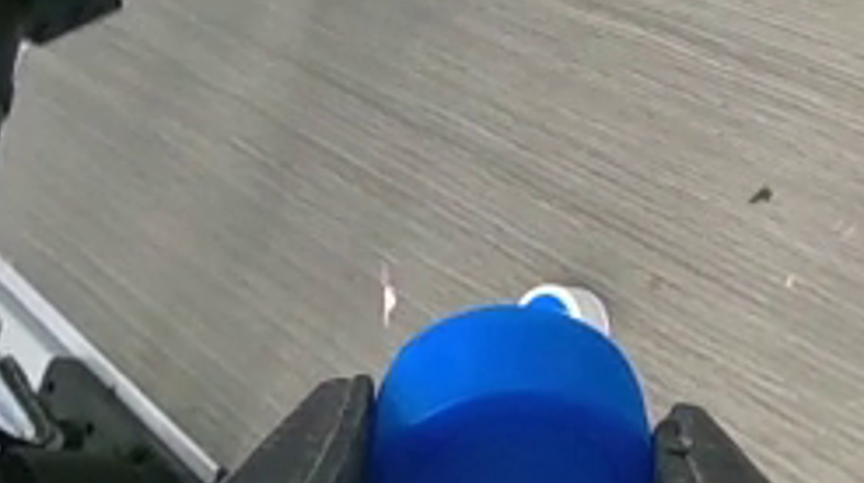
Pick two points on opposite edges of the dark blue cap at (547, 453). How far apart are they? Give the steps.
Actual span ~ 2.7 cm
Opposite edges: (372, 453), (652, 453)
Span in the image = 652 - 372 = 280 px
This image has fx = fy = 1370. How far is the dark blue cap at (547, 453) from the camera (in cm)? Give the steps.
Depth = focal length * actual span / span in the image = 1370 * 2.7 / 280 = 13.2 cm
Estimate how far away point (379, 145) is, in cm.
52.0
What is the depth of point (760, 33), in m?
0.416
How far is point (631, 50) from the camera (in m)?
0.448
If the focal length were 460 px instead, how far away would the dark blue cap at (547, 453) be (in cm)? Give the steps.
Depth = focal length * actual span / span in the image = 460 * 2.7 / 280 = 4.4 cm
